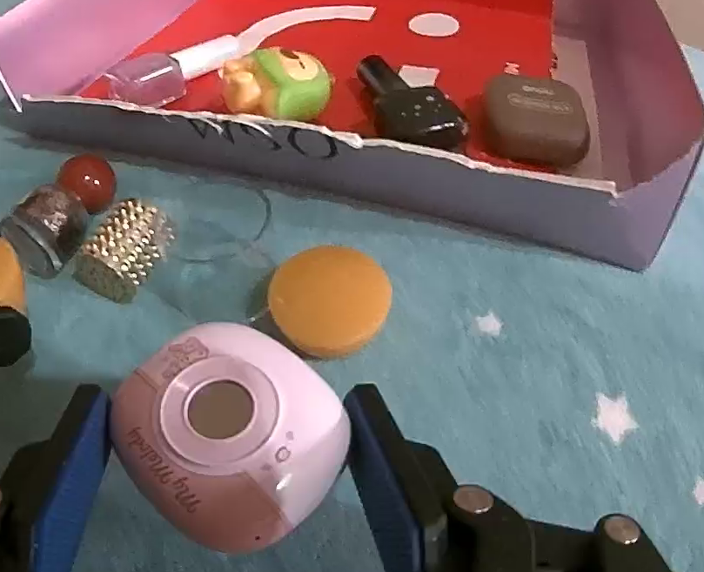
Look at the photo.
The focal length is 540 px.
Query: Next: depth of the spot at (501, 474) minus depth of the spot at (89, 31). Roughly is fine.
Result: I'd say -5 inches.
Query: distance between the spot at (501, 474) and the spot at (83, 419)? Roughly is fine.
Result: About 4 inches, straight-line.
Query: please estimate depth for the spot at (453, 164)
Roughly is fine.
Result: Estimated at 7 inches.
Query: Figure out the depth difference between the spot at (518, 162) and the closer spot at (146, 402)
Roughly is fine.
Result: About 5 inches.
